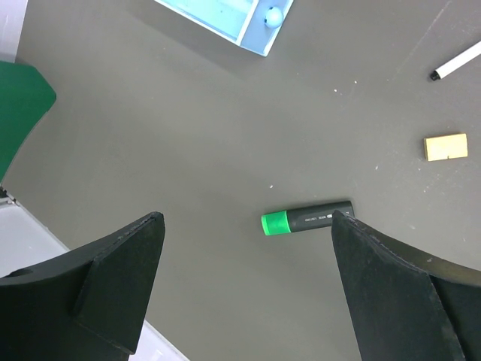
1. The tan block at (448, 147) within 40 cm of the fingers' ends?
yes
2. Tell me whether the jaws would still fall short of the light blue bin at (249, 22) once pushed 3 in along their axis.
yes
